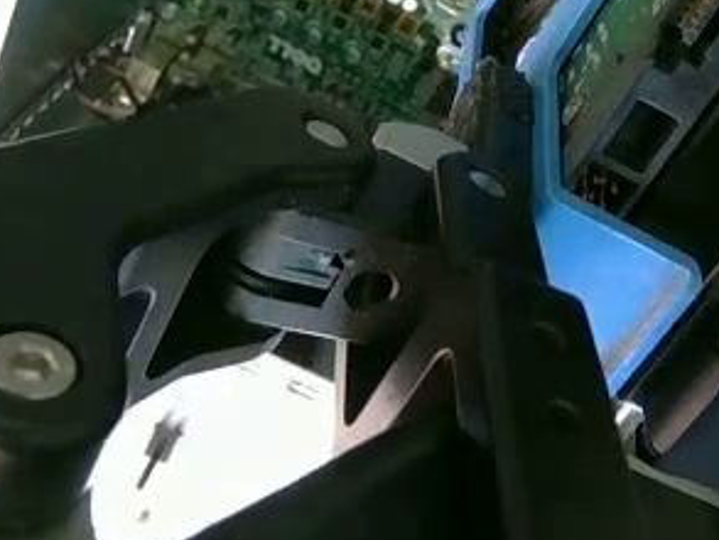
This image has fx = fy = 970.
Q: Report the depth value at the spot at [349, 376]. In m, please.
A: Looks like 0.108 m.
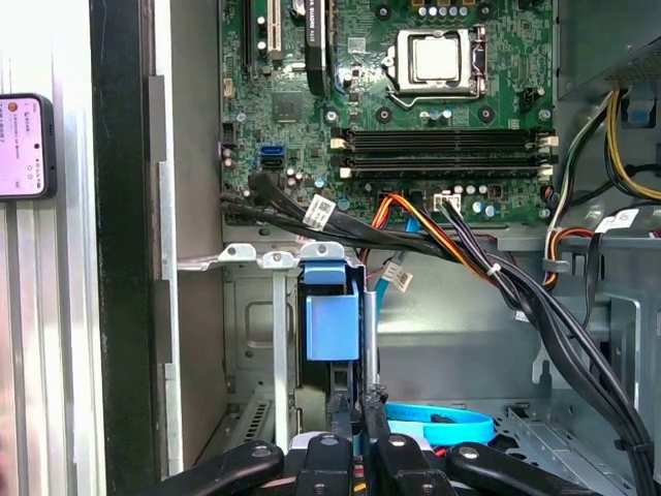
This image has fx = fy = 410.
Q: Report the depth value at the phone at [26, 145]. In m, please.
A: Looks like 0.306 m.
